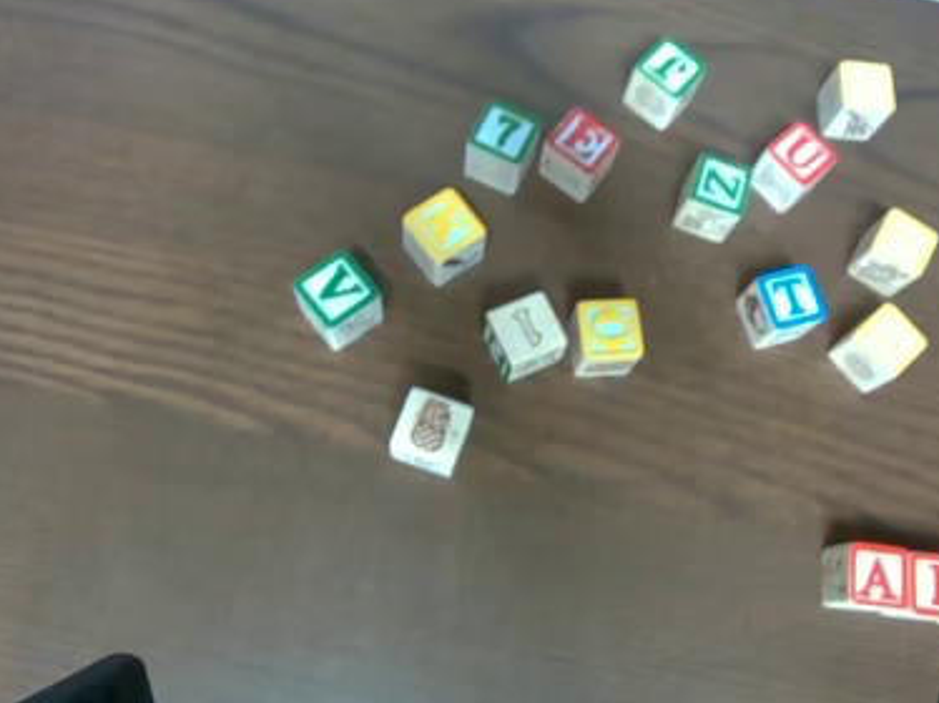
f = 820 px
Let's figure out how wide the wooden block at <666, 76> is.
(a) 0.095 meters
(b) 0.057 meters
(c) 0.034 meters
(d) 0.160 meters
c
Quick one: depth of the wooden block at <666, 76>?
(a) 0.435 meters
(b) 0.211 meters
a
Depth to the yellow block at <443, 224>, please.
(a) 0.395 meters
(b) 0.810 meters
a
